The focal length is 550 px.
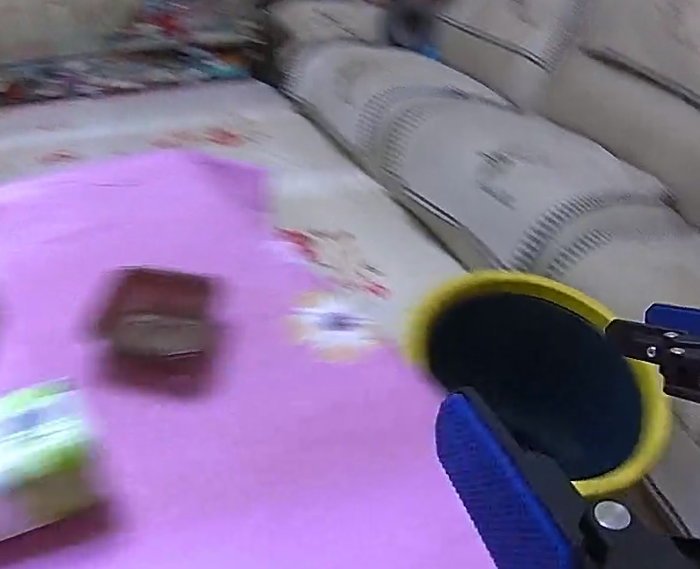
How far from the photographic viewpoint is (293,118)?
2.042m

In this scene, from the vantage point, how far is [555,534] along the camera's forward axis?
0.242 feet

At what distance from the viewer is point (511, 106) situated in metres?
1.723

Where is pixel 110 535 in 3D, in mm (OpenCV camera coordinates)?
(-98, 113, 209)

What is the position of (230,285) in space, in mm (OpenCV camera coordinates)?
(-79, 1, 360)

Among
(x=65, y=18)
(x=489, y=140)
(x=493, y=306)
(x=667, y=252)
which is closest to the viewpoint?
(x=493, y=306)

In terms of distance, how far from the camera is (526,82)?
1.731 m

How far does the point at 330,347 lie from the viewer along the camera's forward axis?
0.331 metres

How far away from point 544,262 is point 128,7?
2.349 metres

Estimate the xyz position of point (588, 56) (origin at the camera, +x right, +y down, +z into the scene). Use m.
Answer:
(0.789, -0.672, 1.520)

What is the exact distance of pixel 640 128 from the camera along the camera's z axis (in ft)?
4.453

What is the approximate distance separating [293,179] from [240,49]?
1129mm

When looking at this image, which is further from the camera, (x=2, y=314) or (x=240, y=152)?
(x=240, y=152)

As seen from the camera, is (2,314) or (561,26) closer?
(2,314)

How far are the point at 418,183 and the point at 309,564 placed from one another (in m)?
1.272

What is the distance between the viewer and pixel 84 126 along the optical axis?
5.949ft

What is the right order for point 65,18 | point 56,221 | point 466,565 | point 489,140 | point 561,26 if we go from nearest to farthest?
point 466,565, point 56,221, point 489,140, point 561,26, point 65,18

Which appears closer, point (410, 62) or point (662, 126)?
point (662, 126)

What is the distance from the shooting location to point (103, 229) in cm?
38.2

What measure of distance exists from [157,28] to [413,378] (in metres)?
2.530

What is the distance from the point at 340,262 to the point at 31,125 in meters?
1.406

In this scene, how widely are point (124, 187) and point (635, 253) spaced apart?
3.052 ft

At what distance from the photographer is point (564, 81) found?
1.590 meters
